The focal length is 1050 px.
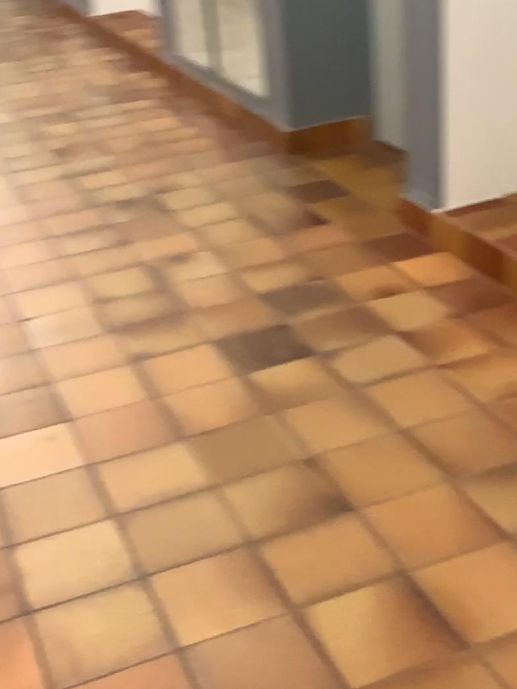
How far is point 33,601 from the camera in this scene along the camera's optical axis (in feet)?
7.07

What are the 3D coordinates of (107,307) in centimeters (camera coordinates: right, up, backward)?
(-51, 12, -353)

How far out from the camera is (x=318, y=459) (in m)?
2.55

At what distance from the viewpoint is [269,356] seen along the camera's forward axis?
10.1 feet

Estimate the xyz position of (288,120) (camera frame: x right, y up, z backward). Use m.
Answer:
(0.14, 1.03, -4.92)

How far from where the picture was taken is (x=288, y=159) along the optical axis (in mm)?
4802

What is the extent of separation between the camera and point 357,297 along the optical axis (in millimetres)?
3392

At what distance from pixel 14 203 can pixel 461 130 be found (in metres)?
2.05

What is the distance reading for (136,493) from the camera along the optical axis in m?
2.49

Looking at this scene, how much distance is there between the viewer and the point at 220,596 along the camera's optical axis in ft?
6.94

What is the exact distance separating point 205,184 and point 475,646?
10.0 ft

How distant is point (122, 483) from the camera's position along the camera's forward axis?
8.31 ft

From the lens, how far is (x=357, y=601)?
2.06 m

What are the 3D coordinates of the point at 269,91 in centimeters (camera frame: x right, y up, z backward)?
(5, 115, -487)
